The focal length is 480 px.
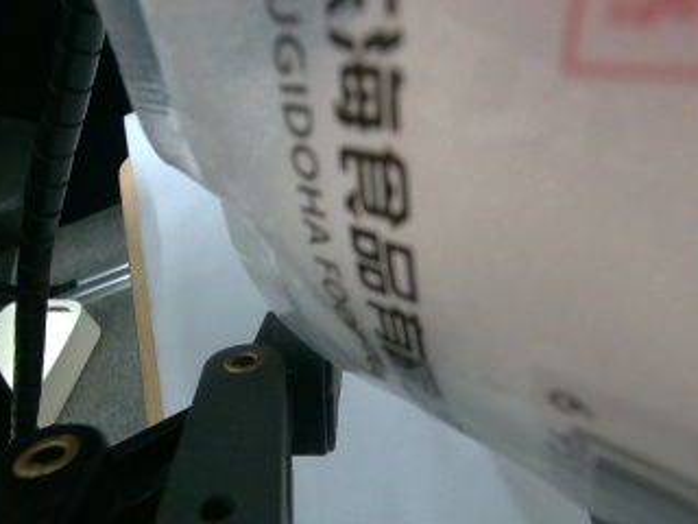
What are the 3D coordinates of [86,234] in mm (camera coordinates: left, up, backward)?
(690, 72, -1285)

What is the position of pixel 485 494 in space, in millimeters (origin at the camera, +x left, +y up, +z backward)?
(-42, -71, -141)

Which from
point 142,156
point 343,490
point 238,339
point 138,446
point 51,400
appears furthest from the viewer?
point 51,400

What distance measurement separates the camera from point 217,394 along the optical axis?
0.076 meters

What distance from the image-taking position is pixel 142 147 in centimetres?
30.5

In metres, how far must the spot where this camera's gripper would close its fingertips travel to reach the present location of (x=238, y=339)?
0.107

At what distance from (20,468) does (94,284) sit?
1.237 meters

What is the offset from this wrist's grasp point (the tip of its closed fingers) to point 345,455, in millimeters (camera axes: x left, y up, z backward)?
(16, -58, -46)

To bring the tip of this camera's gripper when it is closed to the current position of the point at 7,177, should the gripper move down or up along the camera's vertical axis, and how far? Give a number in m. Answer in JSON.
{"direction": "up", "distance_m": 0.040}

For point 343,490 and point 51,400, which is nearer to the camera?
point 343,490

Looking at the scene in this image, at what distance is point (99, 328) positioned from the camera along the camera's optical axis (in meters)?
1.136

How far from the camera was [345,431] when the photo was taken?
163 millimetres

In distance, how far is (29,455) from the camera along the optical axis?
0.067 m

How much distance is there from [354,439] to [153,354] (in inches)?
3.82

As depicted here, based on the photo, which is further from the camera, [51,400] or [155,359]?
[51,400]

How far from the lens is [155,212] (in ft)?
0.853

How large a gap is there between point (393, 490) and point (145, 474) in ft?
0.309

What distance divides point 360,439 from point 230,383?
0.308 feet

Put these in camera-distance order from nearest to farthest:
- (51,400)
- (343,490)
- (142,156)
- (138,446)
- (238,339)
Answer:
(138,446), (343,490), (238,339), (142,156), (51,400)

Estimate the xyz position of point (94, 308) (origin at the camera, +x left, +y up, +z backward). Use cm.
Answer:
(61.3, -11.4, -118.2)

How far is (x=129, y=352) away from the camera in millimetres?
1082

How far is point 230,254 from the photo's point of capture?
22.9cm

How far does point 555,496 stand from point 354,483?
0.061 m

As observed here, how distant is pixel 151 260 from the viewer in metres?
0.237

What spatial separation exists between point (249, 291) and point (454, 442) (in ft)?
0.353

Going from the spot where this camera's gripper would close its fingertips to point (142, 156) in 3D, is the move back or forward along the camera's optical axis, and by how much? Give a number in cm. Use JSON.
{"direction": "forward", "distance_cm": 18.6}

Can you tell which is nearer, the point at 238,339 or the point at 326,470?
the point at 326,470
